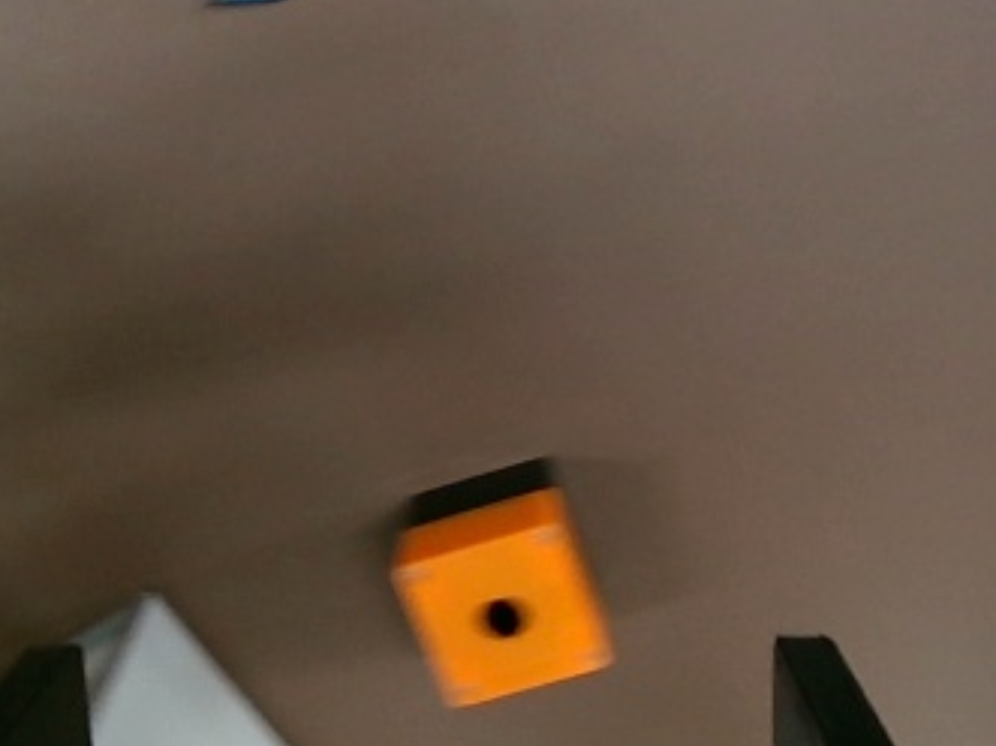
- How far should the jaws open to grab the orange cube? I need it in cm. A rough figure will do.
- 8 centimeters
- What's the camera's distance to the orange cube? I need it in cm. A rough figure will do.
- 51 centimeters
